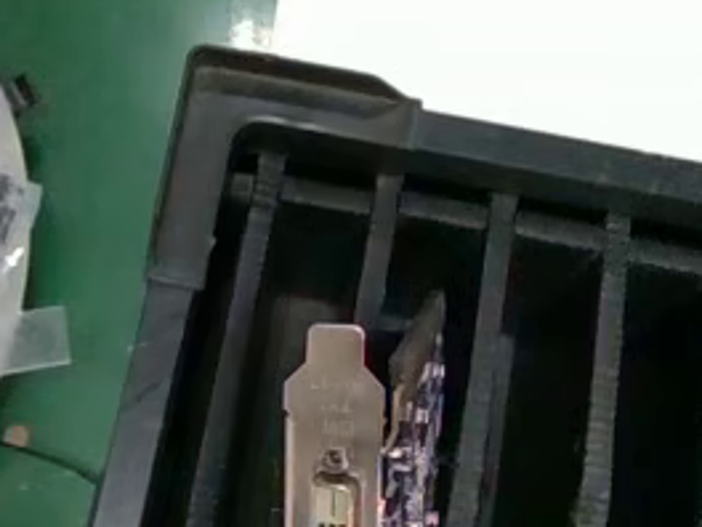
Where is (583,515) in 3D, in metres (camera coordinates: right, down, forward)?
(0.073, 0.079, 0.335)

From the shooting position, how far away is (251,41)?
1279 millimetres

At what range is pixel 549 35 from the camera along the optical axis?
1.675ft

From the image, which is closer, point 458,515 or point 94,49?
point 458,515

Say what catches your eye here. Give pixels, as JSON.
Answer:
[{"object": "graphics card", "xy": [341, 488]}, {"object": "black container", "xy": [620, 397]}]

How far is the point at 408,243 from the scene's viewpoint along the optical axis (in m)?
0.352

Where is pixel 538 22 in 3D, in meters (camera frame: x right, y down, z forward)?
(0.090, -0.117, 0.512)

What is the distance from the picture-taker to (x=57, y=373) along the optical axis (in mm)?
1140

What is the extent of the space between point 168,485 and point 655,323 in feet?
0.614

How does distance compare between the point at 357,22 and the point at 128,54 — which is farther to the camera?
the point at 128,54

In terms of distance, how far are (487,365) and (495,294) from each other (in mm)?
23

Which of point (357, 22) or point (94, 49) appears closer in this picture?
point (357, 22)

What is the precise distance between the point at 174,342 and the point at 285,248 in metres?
0.070

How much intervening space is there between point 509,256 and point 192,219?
0.106 meters

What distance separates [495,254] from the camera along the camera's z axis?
34.5 centimetres

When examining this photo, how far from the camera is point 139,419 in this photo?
296 mm

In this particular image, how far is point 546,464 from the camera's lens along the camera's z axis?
1.337ft

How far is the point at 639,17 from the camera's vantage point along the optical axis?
1.704 feet
